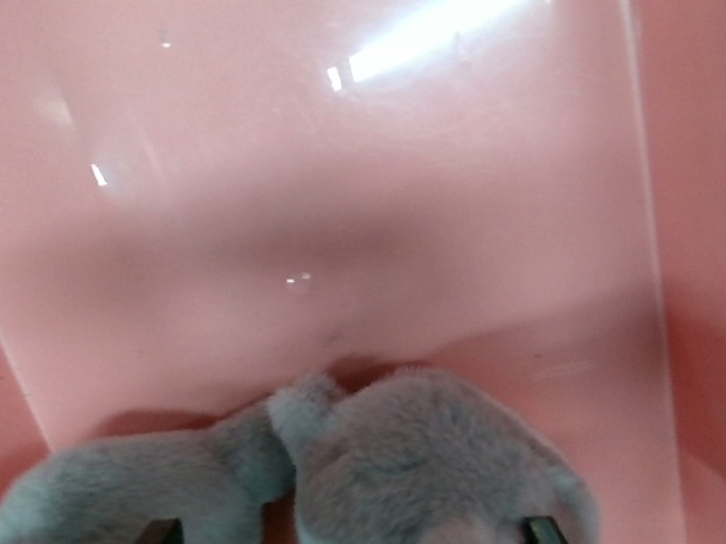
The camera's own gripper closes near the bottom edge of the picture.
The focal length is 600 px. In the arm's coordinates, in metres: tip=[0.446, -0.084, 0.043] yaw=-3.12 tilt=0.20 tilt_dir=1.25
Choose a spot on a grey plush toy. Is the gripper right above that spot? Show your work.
Grey plush toy: at (421, 537)
Going straight down, the gripper lands at: (353, 530)
Gap right in the picture ≈ 0.018 m
Gap up in the picture ≈ 0.015 m
Picture right, in the arm's axes = (cos(yaw), sin(yaw)) = (cos(-3.12), sin(-3.12)) = (-1.000, -0.022)
Picture up, in the arm's axes = (-sin(yaw), cos(yaw)) = (0.022, -1.000)
Move = gap right × picture right + gap up × picture up = 0.018 × (-1.000, -0.022) + 0.015 × (0.022, -1.000) = (-0.018, -0.015) m
Goal = tip + move = (0.446, -0.084) + (-0.018, -0.015) = (0.428, -0.099) m
Length of the move = √((-0.018)² + (-0.015)²) = 0.023 m
Lined up (within 0.02 m)? 0.023 ≥ 0.02, so no
